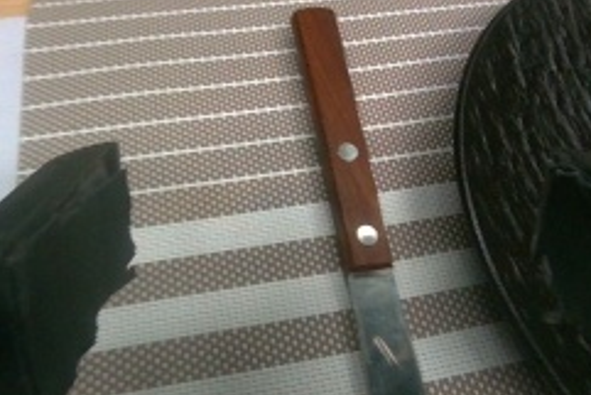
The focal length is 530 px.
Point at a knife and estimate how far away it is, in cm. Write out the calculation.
Location: (371, 239)
Endpoints: (339, 235), (382, 225)
Size in pixels = √((382 - 339)² + (235 - 225)²) = 44 px
Actual size ≈ 1.3 cm
Distance from the camera = focal length · actual size / size in pixels = 530 · 1.3 / 44 = 15.7 cm
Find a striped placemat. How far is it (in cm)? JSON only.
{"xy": [221, 366], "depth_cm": 14.0}
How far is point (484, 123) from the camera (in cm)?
16.0
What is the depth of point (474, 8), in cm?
21.9
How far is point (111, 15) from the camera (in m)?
0.21
